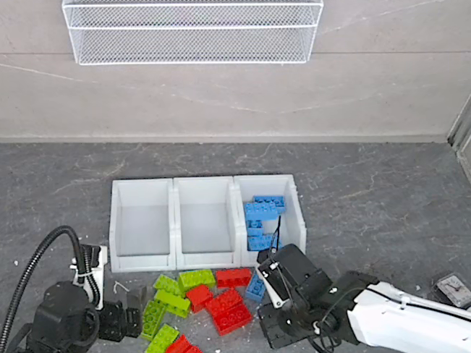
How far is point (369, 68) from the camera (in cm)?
112.1
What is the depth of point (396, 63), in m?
1.113
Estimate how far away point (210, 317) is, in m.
0.944
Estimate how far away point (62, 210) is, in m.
1.111
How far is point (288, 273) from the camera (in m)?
0.702
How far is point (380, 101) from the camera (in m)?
1.192
